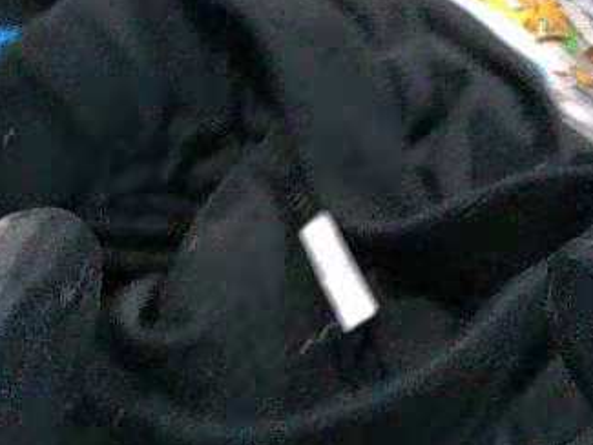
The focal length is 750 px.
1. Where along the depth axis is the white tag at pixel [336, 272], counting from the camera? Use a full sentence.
In this image, the depth of the white tag at pixel [336, 272] is roughly 19.2 cm.
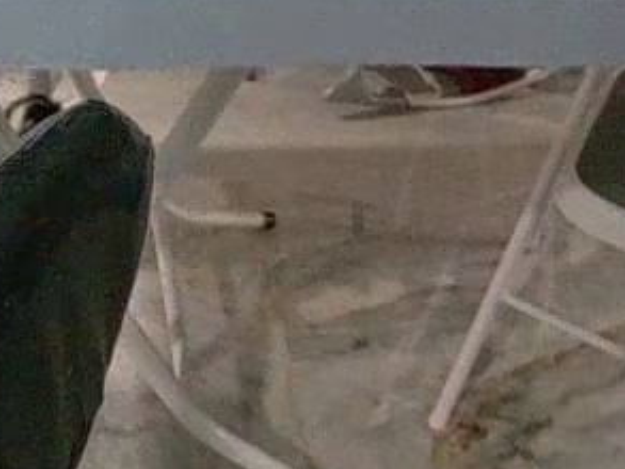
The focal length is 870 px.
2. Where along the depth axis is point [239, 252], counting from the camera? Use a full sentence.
In this image, the depth of point [239, 252] is roughly 129.3 cm.
